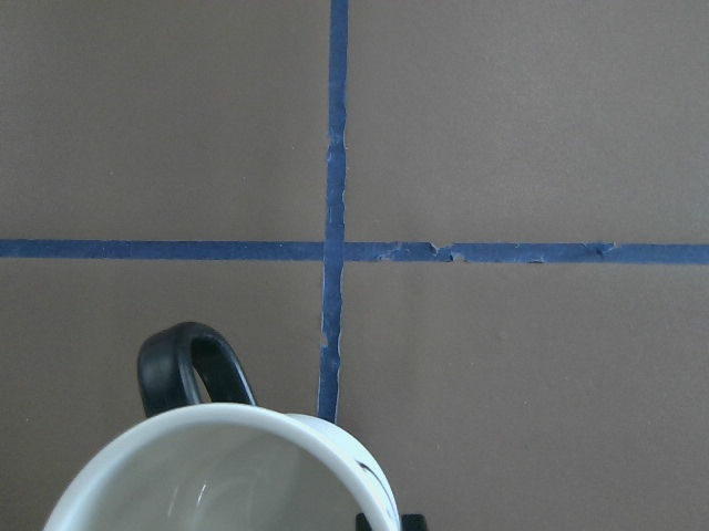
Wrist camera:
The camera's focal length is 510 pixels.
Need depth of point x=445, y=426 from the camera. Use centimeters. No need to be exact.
Somewhere near 23 cm.
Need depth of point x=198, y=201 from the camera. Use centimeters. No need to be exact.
Somewhere near 27 cm.
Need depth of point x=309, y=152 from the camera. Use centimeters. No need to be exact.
Somewhere near 27 cm.
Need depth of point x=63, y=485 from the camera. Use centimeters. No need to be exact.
Somewhere near 24 cm.
